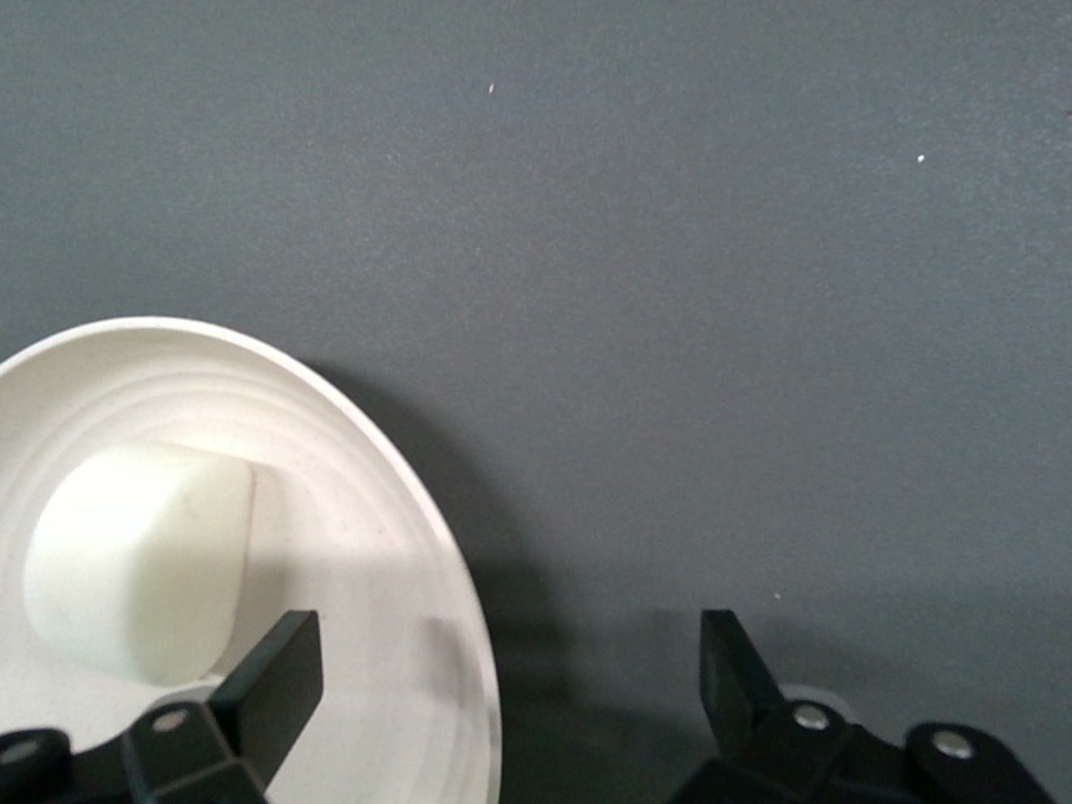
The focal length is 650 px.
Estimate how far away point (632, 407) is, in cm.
16.7
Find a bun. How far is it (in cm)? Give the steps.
Pixel: (143, 561)
Edge pixels: (114, 672), (157, 447)
Size in pixels = sqrt((157 - 114)**2 + (672 - 447)**2) = 229 px
Actual size ~ 5.5 cm
Depth = focal length * actual size / size in pixels = 650 * 5.5 / 229 = 15.6 cm
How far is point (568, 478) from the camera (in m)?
0.170
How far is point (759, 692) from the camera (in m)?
0.114
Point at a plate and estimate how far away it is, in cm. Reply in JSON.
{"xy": [394, 461], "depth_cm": 15.3}
